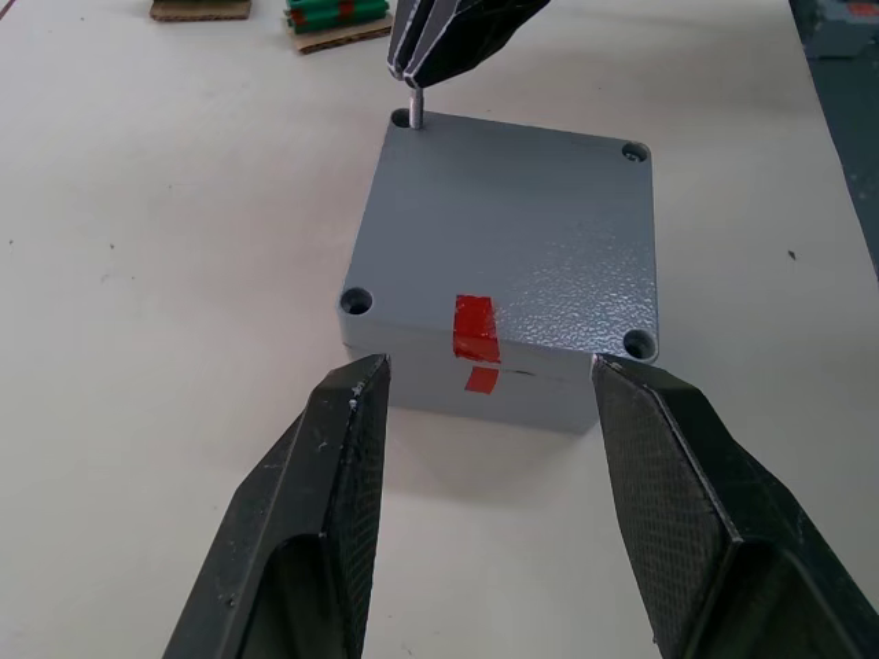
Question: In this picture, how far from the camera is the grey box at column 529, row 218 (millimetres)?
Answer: Approximately 140 millimetres.

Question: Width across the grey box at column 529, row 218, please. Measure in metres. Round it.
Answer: Probably around 0.07 metres.

